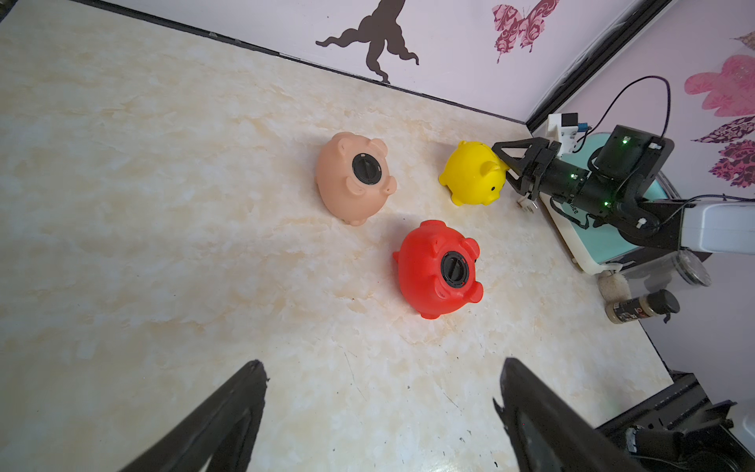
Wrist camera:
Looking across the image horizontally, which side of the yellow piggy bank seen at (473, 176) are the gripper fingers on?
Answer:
Left.
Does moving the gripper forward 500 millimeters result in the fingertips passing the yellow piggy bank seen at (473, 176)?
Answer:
Yes.
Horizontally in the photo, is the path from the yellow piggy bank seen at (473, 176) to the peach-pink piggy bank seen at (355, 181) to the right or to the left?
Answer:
Left.
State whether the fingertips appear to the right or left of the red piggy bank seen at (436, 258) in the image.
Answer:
Left.
